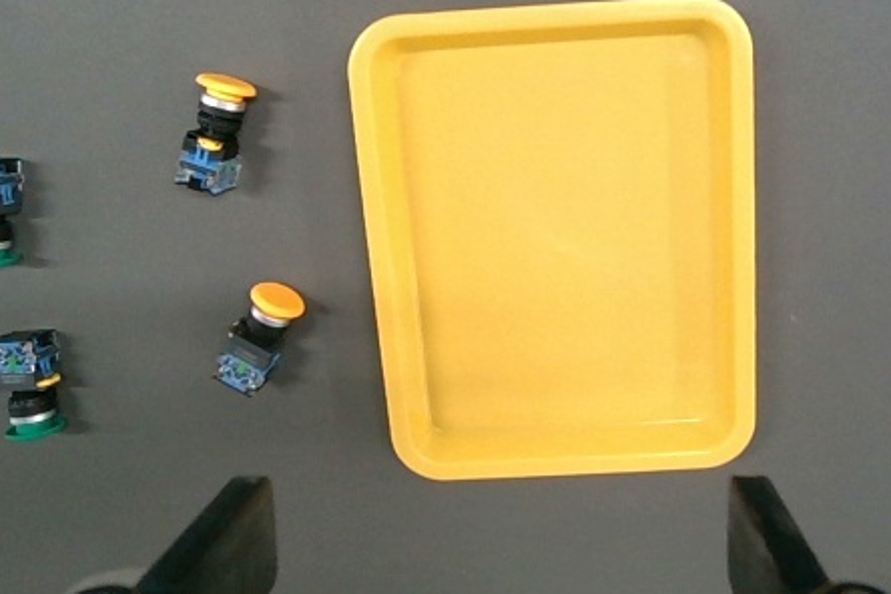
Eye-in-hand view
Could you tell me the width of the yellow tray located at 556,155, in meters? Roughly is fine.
Close to 0.26 meters.
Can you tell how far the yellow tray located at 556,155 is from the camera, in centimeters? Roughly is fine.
55 centimeters, roughly.
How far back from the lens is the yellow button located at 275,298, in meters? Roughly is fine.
0.56 meters from the camera.
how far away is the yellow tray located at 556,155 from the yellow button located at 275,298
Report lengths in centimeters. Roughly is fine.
23 centimeters
